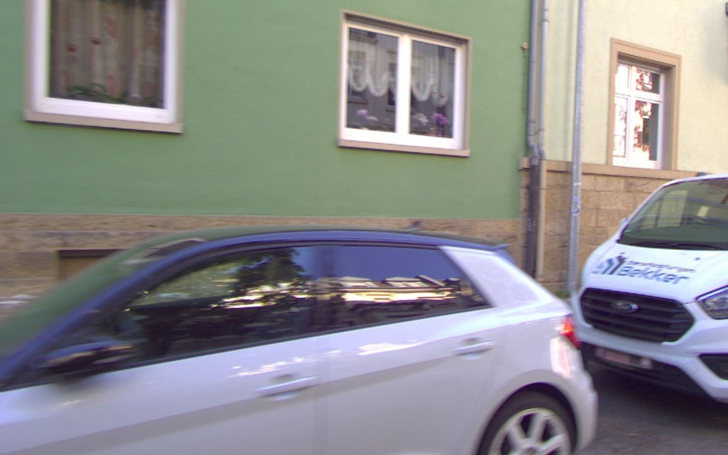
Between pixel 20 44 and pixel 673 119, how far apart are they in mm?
9708

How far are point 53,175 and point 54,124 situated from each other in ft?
1.60

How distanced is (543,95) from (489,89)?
105 cm

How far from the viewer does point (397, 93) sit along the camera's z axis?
7375 mm

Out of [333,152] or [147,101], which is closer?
[147,101]

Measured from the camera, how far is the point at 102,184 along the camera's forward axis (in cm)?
591

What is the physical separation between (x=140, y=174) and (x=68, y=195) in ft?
2.21

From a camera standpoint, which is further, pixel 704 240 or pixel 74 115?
pixel 74 115

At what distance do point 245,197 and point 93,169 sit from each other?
1512mm

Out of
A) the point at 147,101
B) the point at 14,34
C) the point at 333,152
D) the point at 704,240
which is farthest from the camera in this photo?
the point at 333,152

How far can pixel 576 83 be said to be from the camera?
322 inches

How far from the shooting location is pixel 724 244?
3908 mm

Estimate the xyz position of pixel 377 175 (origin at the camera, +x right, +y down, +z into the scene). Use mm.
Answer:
(191, -653, 7143)

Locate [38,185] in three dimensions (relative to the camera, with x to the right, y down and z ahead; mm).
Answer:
(-3119, -392, 5709)

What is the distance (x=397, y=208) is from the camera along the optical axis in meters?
7.29

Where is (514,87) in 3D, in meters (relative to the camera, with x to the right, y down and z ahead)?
(2.26, -2.02, 7.95)

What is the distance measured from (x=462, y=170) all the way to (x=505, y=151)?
83 cm

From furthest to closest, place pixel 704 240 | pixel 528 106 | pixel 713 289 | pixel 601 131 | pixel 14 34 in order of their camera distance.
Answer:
pixel 601 131, pixel 528 106, pixel 14 34, pixel 704 240, pixel 713 289

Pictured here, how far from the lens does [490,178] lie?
791 cm

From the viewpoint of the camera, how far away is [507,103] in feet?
26.0

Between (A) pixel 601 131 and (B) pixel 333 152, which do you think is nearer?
(B) pixel 333 152

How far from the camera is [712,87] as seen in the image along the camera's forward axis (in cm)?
997

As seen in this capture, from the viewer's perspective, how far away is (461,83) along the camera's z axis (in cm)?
772
